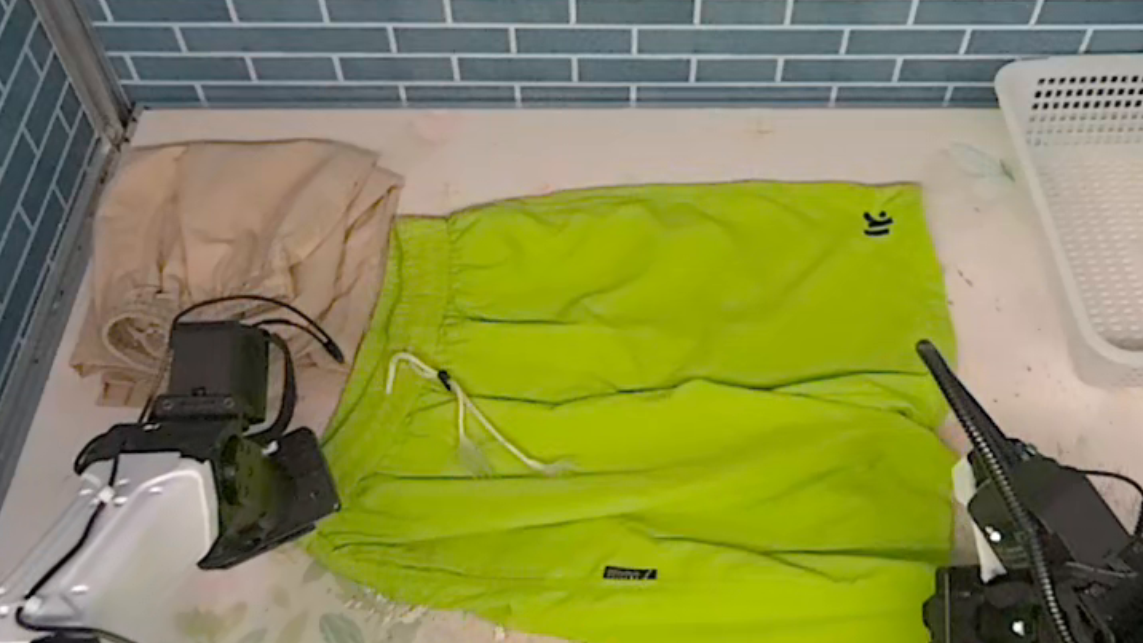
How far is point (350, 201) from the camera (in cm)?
112.7
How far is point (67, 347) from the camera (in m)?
1.05
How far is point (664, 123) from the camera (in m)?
1.25
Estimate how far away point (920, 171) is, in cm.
120.1
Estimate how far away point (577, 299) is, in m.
1.07
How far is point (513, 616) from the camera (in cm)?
85.9
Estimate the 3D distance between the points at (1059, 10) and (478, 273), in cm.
64.0
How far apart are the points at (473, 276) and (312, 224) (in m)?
0.16
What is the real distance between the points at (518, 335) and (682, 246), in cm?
18.7
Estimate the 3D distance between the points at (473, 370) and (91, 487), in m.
0.47
